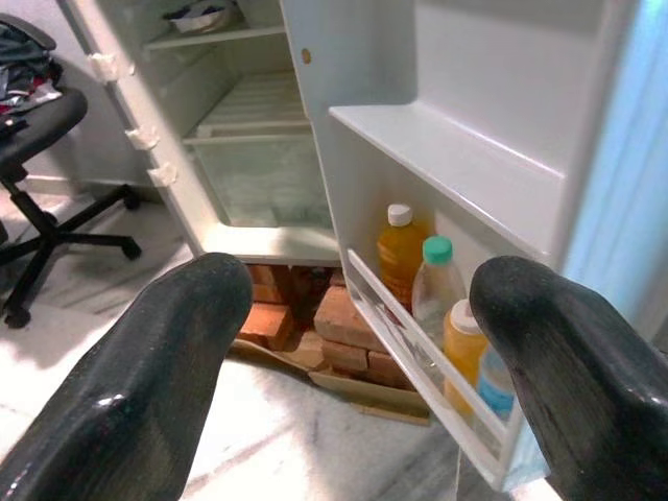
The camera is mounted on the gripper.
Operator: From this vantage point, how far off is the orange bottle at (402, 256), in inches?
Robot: About 21.4 in
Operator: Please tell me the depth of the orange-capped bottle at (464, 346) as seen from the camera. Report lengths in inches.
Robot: About 16.8 in
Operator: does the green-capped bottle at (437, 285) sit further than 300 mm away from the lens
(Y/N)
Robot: Y
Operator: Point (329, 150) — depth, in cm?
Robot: About 52.5 cm
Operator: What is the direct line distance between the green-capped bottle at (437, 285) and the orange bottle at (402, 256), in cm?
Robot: About 8.7 cm
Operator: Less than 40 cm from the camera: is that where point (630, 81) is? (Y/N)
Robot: Y
